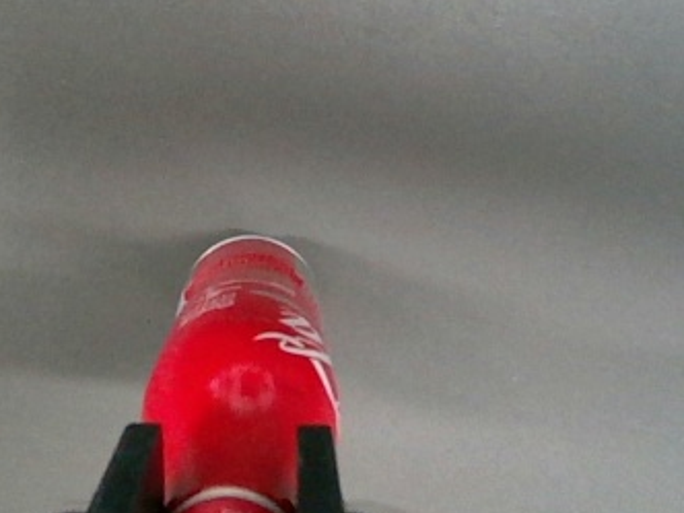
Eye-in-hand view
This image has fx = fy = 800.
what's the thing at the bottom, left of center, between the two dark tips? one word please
coke

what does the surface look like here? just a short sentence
it's a plain grey surface with some soft shadows across it.

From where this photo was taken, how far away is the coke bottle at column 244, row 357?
Maybe 18.8 cm.

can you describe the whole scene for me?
a red coke container with white lettering is lying on a plain grey surface. two dark gripper fingers are on either side of its near end at the bottom of the view. the rest of the surface looks empty, with a few soft shadows.

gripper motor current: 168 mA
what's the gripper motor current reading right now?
it's 168 mA

